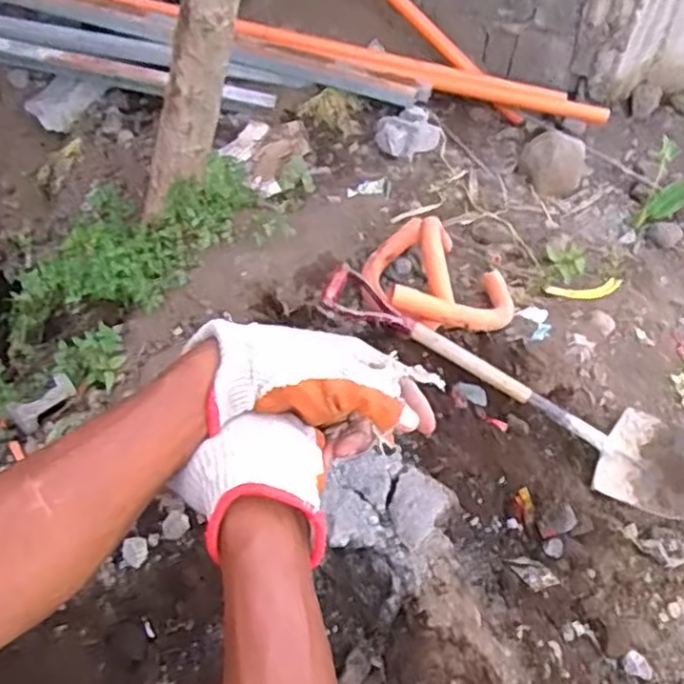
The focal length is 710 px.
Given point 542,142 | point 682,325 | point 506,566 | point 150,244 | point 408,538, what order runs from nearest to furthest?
point 408,538
point 506,566
point 150,244
point 682,325
point 542,142

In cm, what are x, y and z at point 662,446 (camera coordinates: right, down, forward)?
(74.2, 24.3, 160.7)

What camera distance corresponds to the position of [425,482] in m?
1.218

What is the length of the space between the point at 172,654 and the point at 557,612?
28.63 inches

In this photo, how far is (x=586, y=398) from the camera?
1.694 metres

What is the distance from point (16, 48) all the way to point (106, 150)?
399 millimetres

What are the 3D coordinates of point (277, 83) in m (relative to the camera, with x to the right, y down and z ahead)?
(-0.220, -0.881, 2.599)

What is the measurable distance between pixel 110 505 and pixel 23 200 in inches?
101.10

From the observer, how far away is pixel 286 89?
8.612 feet

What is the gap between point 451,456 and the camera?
1412 millimetres

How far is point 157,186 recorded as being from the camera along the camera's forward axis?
6.082 feet

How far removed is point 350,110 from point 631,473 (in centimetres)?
156.5

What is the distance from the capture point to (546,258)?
6.651ft

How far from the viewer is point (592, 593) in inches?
55.30

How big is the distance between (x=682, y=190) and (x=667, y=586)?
1.279m

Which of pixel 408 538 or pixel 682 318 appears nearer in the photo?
pixel 408 538

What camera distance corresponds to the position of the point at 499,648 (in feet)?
3.851

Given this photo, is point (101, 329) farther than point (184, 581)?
Yes

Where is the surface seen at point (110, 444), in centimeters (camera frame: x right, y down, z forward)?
(-13.2, 5.9, 40.3)

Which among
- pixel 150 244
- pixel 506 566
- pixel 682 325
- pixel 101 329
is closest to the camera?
pixel 506 566

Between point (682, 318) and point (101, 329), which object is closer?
point (101, 329)

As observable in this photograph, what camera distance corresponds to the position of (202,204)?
1858 mm

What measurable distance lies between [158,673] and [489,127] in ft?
7.117
